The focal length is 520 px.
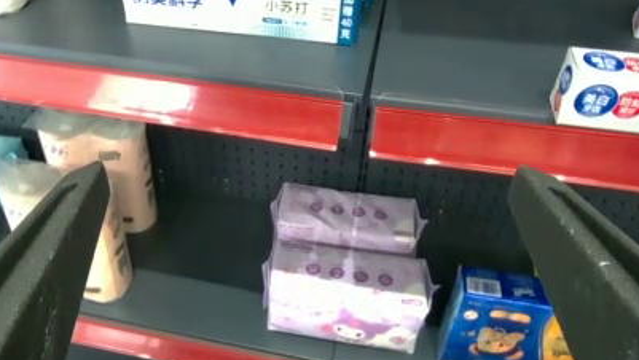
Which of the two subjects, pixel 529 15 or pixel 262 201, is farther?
pixel 262 201

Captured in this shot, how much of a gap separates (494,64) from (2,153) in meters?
0.744

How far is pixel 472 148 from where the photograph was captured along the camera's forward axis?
1.352 feet

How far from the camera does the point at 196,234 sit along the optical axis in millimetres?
836

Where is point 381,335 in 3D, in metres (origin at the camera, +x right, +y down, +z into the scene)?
(0.078, 0.199, 0.672)

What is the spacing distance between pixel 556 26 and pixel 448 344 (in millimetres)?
384

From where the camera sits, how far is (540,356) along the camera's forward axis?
2.155 feet

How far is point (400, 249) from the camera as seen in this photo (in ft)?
2.392

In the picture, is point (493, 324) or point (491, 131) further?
point (493, 324)

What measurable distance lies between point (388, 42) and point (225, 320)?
0.433m

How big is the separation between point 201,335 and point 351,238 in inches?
9.56

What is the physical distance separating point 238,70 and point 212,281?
1.381ft

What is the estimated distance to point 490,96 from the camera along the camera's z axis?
0.422m

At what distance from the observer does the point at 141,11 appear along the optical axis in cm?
48.4

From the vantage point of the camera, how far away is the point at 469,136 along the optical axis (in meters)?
0.410

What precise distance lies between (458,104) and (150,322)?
0.506 meters

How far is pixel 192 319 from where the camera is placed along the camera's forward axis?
0.707m

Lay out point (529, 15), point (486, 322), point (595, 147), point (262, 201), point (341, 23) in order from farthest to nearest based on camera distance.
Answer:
point (262, 201) → point (486, 322) → point (529, 15) → point (341, 23) → point (595, 147)

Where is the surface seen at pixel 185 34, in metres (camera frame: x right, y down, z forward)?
(-0.123, -0.133, 0.478)

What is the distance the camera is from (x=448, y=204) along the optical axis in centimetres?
86.7

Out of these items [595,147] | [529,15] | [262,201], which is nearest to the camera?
[595,147]

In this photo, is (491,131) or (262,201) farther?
(262,201)

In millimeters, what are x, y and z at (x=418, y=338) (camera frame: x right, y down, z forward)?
(132, 214, 713)
